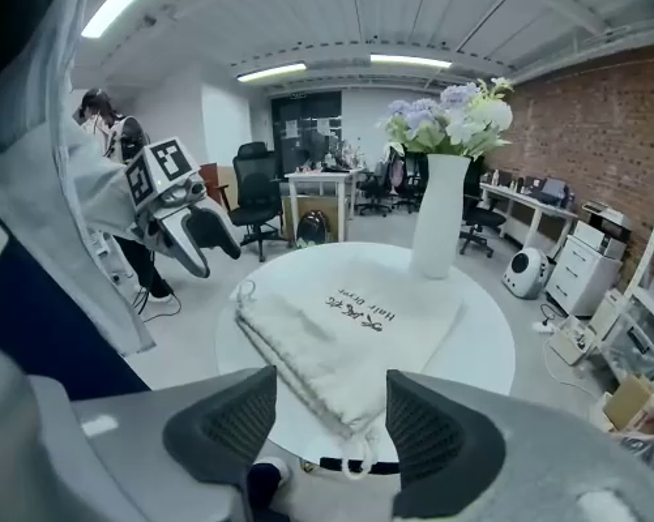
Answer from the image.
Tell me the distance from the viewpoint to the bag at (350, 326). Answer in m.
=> 0.261 metres.
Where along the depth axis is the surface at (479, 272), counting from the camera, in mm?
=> 1660 millimetres.
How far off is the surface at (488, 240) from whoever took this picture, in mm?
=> 2352 millimetres.
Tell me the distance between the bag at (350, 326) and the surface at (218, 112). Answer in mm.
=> 4152 millimetres.
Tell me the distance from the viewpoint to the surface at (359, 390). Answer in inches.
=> 6.6 inches.
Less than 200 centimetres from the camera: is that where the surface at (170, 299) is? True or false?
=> True.
